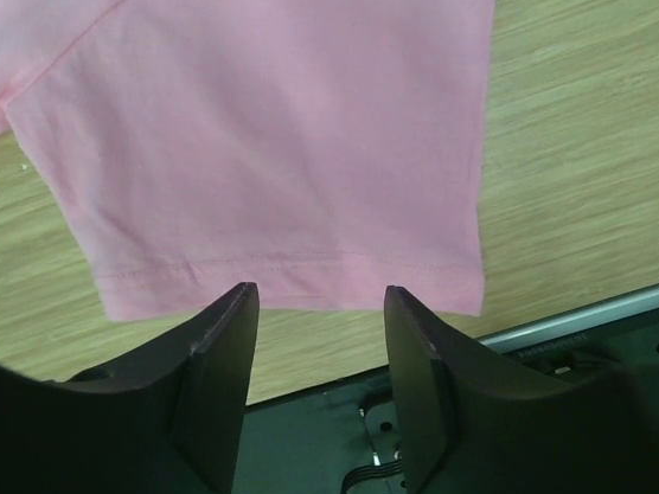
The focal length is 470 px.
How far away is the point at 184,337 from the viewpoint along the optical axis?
0.324 feet

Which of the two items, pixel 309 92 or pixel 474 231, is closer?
pixel 309 92

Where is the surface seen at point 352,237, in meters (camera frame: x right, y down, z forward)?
(0.010, -0.004, 0.210)

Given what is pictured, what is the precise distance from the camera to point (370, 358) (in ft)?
0.763

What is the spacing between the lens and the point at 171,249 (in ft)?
0.690

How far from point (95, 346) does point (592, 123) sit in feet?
0.823

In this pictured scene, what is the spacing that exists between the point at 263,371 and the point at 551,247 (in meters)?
0.151

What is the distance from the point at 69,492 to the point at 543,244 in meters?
0.209

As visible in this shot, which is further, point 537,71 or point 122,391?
point 537,71

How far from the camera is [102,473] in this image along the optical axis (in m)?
0.057

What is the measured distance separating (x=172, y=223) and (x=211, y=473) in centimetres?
13.3

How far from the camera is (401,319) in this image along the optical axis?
122mm

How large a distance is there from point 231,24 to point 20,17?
8.2cm

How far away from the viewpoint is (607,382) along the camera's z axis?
39 millimetres

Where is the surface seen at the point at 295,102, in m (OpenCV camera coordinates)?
(-0.014, -0.059, 0.190)

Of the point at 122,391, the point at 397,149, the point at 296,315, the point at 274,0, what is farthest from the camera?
the point at 296,315

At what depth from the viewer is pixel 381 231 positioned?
21.0 centimetres

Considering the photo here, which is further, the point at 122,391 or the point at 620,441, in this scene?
the point at 122,391

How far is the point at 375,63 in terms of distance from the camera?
0.185 m

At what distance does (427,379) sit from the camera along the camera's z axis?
0.090 m

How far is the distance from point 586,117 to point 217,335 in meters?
0.179

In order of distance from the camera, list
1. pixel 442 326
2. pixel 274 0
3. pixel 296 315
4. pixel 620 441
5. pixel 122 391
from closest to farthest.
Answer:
pixel 620 441, pixel 122 391, pixel 442 326, pixel 274 0, pixel 296 315

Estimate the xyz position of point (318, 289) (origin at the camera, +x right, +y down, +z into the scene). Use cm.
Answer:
(-0.5, 2.0, 21.9)
